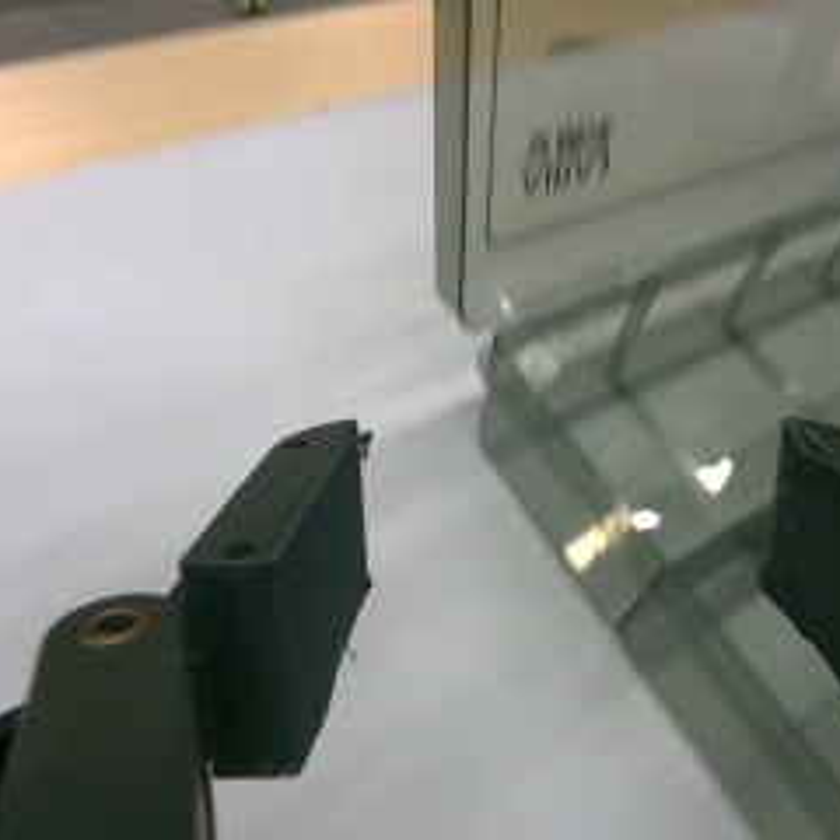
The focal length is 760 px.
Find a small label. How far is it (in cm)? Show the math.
Position in the image: (565, 166)
Edge pixels: (562, 125), (575, 190)
Span in pixels = sqrt((575 - 562)^2 + (190 - 125)^2) = 66 px
True span: about 1.6 cm
Distance = focal length * true span / span in pixels = 760 * 1.6 / 66 = 18.4 cm
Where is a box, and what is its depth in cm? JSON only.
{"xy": [736, 260], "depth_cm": 21.3}
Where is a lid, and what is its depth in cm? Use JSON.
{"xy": [649, 120], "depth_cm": 18.0}
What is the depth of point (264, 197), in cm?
24.3
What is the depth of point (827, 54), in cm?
20.4
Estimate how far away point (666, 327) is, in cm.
22.1
